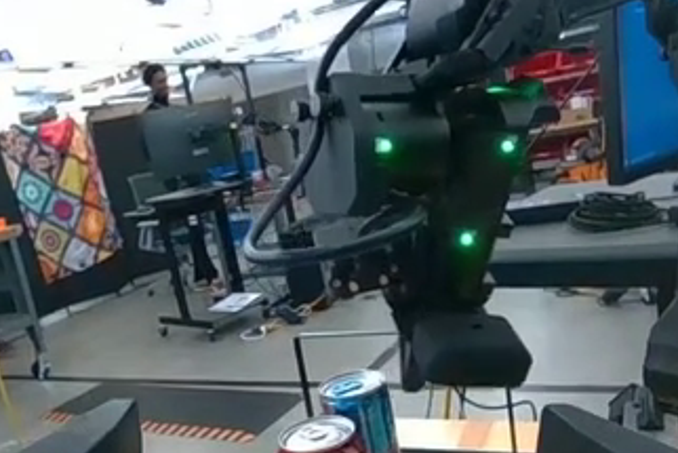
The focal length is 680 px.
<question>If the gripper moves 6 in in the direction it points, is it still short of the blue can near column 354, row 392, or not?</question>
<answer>Yep</answer>
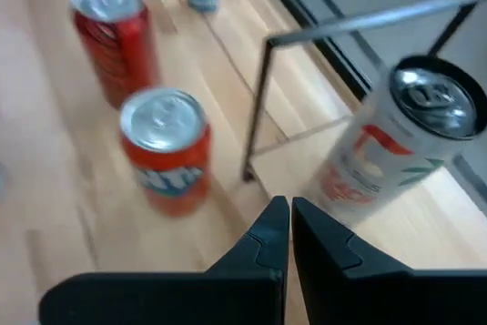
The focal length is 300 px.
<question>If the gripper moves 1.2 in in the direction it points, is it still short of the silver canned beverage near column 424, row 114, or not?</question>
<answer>Yep</answer>
